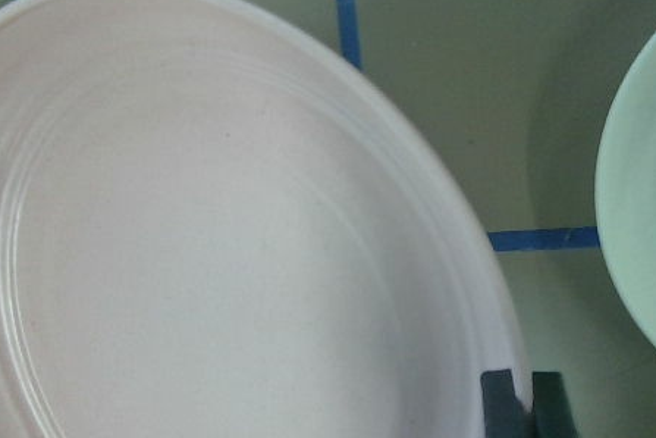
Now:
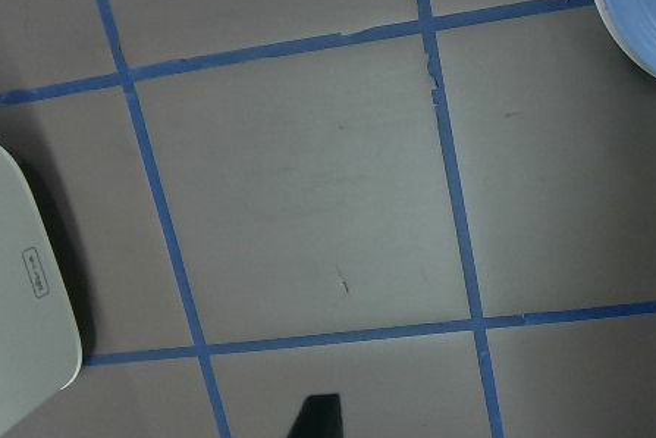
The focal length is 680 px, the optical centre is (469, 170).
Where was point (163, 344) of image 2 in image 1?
out of view
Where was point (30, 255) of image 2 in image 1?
out of view
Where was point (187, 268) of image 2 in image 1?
out of view
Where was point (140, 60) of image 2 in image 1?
out of view
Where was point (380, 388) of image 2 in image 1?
out of view
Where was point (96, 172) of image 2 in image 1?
out of view
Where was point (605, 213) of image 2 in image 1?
out of view
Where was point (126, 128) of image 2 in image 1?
out of view
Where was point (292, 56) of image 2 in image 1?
hidden
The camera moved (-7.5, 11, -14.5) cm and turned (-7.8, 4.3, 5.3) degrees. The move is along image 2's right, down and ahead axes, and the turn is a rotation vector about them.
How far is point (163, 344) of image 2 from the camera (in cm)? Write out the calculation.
Match in image 1: out of view, so can't triangulate
Depth ≈ 58.6 cm
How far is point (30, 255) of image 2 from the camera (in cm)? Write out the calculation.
Match in image 1: out of view, so can't triangulate
Depth ≈ 53.2 cm
